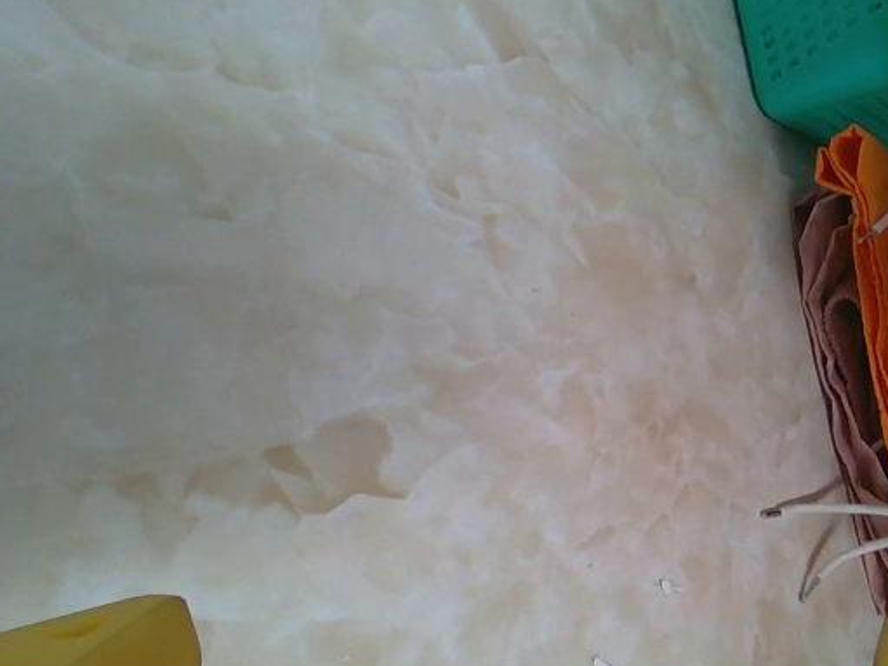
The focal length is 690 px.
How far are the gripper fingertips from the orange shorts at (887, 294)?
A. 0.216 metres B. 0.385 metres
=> B
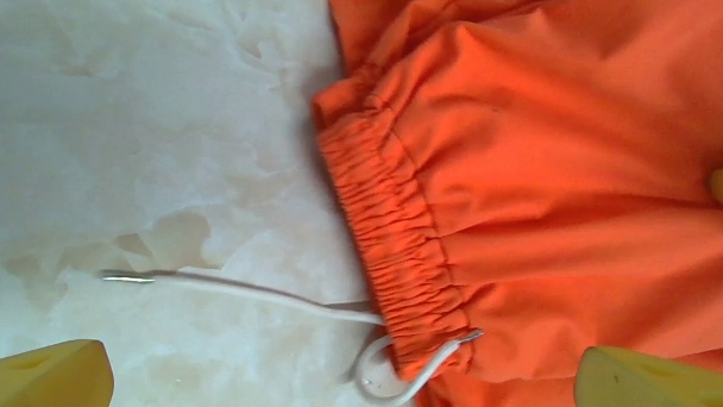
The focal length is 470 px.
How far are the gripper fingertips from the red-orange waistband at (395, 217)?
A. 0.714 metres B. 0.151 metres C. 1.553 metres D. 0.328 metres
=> B
